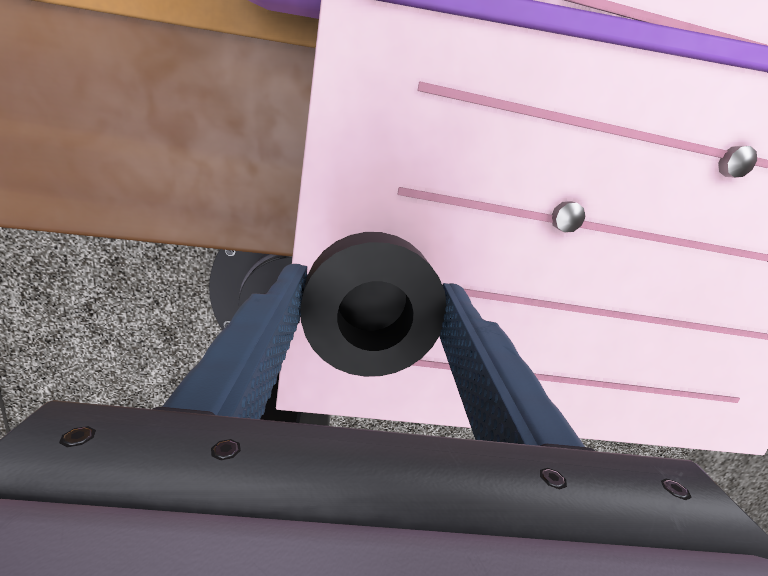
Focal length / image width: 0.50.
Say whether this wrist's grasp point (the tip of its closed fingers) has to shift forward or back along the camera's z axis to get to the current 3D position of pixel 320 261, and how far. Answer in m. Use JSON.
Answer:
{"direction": "back", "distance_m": 0.025}

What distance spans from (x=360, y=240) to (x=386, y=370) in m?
0.067

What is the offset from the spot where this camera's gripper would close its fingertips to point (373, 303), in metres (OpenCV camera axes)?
(0.000, 0.004, -0.002)

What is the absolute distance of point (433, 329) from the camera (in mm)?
193

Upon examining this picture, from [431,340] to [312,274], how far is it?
67 millimetres

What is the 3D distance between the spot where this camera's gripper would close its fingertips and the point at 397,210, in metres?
0.071

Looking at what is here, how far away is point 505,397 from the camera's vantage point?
114 mm

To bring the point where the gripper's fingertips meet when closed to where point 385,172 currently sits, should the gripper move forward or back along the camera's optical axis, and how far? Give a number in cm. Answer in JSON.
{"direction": "forward", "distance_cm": 3.5}

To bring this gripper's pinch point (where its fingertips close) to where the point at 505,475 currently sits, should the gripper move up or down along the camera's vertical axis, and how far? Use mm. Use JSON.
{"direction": "down", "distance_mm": 30}

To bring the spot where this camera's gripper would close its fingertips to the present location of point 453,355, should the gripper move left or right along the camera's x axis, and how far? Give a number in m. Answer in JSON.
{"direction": "right", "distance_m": 0.036}

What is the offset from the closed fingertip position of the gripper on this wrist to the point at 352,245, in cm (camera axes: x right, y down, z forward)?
(-0.8, -2.3, -3.2)

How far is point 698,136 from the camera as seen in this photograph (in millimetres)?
253

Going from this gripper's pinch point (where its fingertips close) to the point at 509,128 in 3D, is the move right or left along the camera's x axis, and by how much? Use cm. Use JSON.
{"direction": "right", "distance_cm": 8.2}

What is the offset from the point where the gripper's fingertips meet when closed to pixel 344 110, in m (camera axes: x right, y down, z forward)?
(-0.017, -0.107, 0.021)

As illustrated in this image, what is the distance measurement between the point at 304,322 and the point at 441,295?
2.60 inches

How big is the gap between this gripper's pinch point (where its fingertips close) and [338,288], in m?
0.033

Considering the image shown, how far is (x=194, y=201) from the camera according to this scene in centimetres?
31.7

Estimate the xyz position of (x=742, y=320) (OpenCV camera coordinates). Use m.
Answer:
(0.279, 0.025, 0.306)

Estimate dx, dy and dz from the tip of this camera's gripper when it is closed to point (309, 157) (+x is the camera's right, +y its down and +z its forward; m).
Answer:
(-0.039, -0.082, 0.028)

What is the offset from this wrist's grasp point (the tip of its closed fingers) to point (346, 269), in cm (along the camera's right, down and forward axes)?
(-1.1, -1.2, -3.1)
